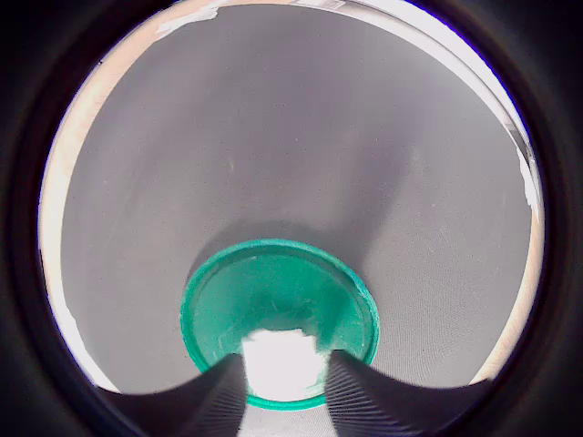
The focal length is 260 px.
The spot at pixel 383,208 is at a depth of 9.9 cm.
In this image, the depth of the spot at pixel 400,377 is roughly 9.5 cm.
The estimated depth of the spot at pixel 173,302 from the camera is 10.1 cm.
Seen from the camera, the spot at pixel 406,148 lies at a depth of 9.9 cm.
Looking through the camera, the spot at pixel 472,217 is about 9.7 cm away.
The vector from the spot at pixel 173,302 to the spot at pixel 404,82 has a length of 16.0 cm.
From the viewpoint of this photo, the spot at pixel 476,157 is 9.7 cm away.
